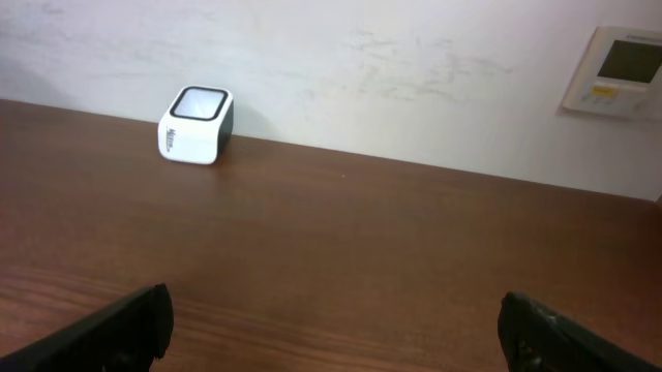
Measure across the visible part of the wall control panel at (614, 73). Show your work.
Actual span ~ 12.9 cm
Edge pixels: (609, 113), (621, 27)
Span in pixels = sqrt((621 - 609)**2 + (113 - 27)**2) = 87 px
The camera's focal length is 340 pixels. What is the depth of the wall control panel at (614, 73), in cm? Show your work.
Depth = focal length * actual span / span in pixels = 340 * 12.9 / 87 = 50.4 cm
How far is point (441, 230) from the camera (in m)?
0.445
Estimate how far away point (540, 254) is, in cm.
42.7
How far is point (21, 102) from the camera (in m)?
0.648
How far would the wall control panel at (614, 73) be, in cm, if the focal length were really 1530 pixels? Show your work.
Depth = focal length * actual span / span in pixels = 1530 * 12.9 / 87 = 226.9 cm
